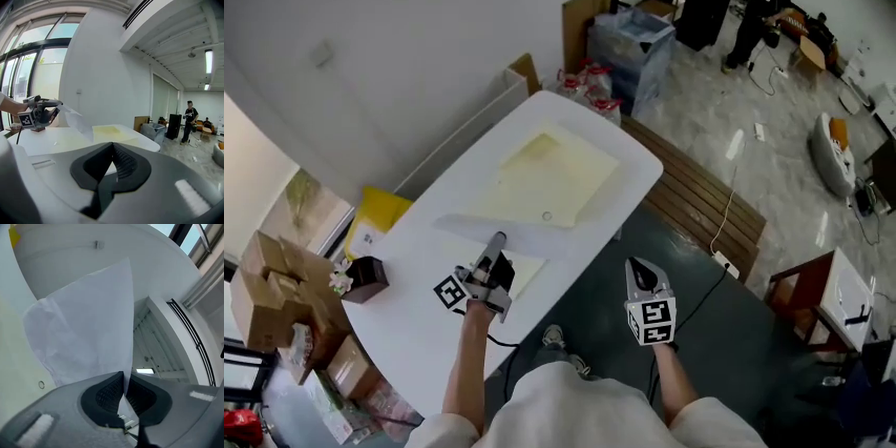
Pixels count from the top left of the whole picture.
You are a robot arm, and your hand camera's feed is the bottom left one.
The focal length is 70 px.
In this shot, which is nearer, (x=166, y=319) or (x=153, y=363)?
(x=166, y=319)

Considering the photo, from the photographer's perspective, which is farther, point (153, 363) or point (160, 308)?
point (153, 363)

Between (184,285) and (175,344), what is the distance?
61.03 inches

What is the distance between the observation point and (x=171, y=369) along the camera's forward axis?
152.5cm

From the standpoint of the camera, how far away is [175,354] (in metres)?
1.363

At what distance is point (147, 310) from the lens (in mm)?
1767

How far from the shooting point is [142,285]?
1045mm

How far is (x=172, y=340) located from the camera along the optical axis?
3.940ft

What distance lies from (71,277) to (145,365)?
10.566ft

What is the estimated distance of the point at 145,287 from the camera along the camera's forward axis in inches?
43.61

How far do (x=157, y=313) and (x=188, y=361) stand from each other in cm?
117.5

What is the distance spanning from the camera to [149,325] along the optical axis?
2.059 meters

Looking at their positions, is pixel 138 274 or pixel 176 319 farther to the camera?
pixel 176 319

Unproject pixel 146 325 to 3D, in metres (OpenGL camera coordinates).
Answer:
(1.071, 0.339, -2.172)

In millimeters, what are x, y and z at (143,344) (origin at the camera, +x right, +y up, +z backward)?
(1124, -293, -2480)

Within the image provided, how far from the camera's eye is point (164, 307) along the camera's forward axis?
55.01 inches

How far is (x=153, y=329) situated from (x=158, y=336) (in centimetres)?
24.0
